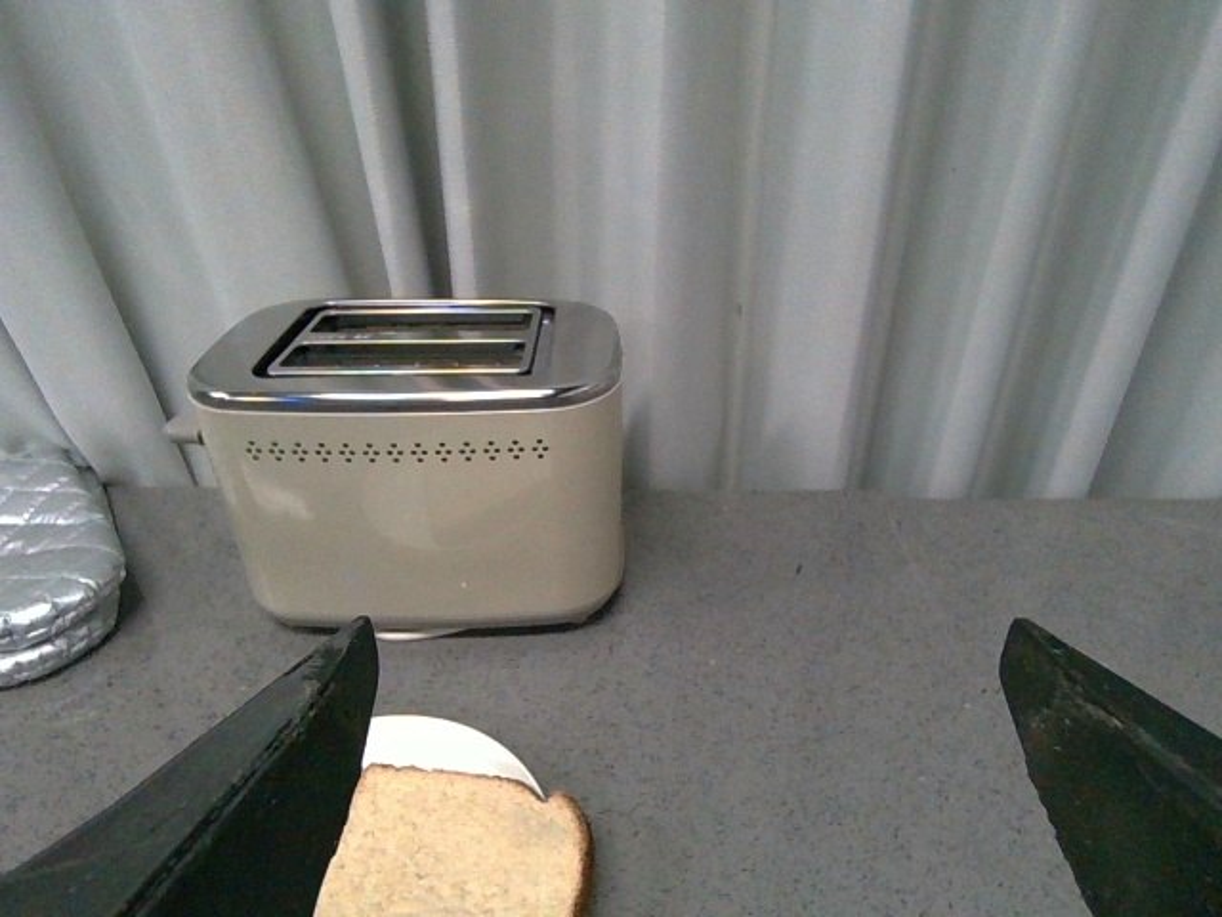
Prompt: need width of the toaster
Measure in inches.
Response: 9.3in.

Prompt: What's the camera depth reading for the toaster, in inches?
Response: 16.5in.

Prompt: Give the 3D distance separating the silver quilted mitt located at column 62, row 554 and the toaster located at column 417, row 453. Measure in inches.
Response: 11.5in.

Prompt: What is the depth value of the silver quilted mitt, in inches?
Response: 20.2in.

